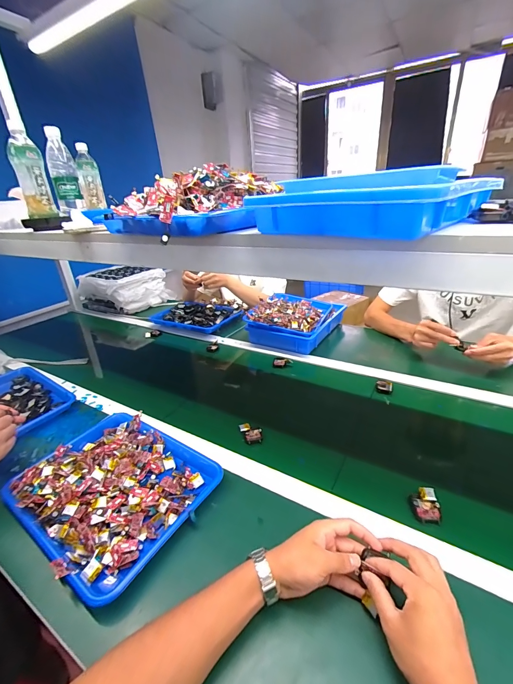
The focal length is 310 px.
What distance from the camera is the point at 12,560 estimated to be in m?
0.516

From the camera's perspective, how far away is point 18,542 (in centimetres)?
52.2

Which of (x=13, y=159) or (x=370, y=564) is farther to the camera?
(x=13, y=159)

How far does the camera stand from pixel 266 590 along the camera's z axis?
1.152ft

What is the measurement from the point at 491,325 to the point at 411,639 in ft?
3.165

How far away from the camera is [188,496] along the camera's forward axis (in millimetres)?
508

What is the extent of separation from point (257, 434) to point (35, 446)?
0.473m

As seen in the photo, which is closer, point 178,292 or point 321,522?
point 321,522

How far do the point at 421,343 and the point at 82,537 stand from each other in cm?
86.1

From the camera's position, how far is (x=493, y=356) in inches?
29.44

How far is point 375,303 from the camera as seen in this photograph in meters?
1.103

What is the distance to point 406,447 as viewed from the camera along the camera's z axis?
1.034m

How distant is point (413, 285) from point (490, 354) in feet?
1.940

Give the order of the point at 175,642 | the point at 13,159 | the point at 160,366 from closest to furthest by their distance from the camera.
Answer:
the point at 175,642
the point at 13,159
the point at 160,366

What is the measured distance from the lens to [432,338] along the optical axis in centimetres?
81.2

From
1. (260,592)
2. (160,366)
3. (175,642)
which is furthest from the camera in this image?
(160,366)

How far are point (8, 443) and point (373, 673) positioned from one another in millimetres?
617

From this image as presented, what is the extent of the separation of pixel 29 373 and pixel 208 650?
0.865 metres

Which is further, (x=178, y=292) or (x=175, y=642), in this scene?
(x=178, y=292)

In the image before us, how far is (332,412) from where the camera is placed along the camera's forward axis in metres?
1.276

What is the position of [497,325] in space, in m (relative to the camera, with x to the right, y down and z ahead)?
(0.758, -0.053, 0.963)

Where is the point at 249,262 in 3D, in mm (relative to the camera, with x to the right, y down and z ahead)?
(-9, -107, 412)

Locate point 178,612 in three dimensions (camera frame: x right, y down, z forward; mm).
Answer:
(-85, 295, 333)
